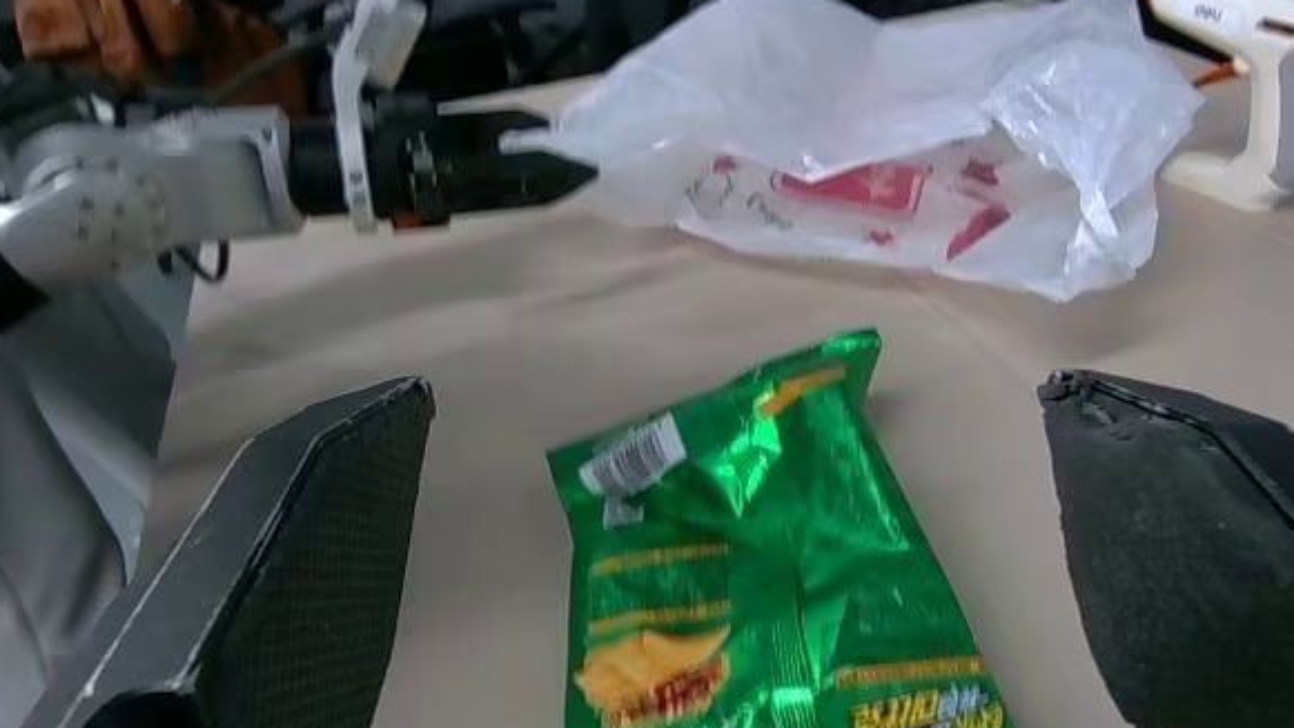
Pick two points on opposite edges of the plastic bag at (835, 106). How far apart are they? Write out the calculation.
Real size ~ 28.0 cm
Endpoints: (611, 72), (1166, 156)
Size in the image = sqrt((1166 - 611)**2 + (156 - 72)**2) = 561 px
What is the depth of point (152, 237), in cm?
39.0
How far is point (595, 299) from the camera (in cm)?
45.8
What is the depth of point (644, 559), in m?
0.29
